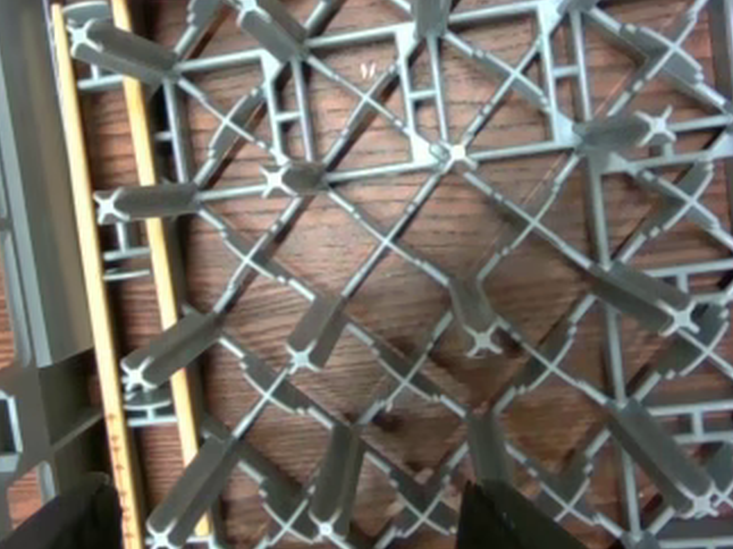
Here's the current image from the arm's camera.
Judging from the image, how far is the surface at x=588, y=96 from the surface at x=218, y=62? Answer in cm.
My estimate is 14.0 centimetres.
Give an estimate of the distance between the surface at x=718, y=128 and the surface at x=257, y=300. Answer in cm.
approx 18.7 centimetres
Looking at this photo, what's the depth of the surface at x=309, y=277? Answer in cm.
It's 30.6 centimetres away.
